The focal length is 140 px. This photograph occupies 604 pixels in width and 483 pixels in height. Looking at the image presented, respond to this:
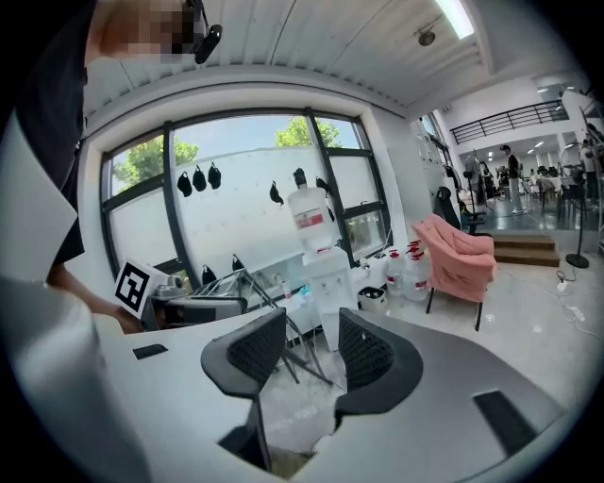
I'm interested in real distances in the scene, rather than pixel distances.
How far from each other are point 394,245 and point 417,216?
2.028 ft

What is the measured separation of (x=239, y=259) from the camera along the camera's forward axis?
4.331 feet

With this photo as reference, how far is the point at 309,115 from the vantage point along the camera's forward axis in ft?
4.808

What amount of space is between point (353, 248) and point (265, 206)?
1.228 meters

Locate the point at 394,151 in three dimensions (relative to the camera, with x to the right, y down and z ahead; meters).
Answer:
(1.162, -1.221, 1.569)

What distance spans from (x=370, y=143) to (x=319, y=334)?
2632 millimetres

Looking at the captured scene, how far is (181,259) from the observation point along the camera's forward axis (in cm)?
102.1

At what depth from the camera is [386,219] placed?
6.704 feet

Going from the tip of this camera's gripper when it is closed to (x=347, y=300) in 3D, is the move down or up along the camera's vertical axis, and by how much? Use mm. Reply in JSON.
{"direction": "down", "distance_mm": 371}

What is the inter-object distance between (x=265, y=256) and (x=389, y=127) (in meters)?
2.612

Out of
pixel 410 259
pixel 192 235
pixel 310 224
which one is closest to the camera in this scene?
pixel 310 224

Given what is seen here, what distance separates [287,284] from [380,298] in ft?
3.067

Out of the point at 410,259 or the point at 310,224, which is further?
the point at 410,259

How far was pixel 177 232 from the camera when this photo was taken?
1003 mm

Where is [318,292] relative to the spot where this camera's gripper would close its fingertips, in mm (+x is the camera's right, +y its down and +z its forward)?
(72, 298, 834)

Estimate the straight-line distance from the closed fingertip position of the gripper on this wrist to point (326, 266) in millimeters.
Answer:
816

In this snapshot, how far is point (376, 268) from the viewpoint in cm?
156.5

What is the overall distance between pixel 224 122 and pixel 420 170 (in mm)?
2358

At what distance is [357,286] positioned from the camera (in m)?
1.459

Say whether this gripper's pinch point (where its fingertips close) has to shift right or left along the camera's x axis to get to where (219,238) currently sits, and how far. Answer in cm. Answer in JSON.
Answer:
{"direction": "left", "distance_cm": 85.7}

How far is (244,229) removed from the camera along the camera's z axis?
52.72 inches

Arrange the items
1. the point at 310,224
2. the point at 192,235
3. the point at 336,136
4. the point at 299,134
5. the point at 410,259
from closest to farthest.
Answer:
the point at 310,224
the point at 192,235
the point at 410,259
the point at 299,134
the point at 336,136

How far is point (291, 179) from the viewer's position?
4.933 feet

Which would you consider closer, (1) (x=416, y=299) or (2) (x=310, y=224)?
(2) (x=310, y=224)

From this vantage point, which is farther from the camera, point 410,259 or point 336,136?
point 336,136

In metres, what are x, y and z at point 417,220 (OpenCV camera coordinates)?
(1.424, -0.279, 1.599)

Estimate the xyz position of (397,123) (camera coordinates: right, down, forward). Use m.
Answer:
(1.571, -2.100, 1.842)
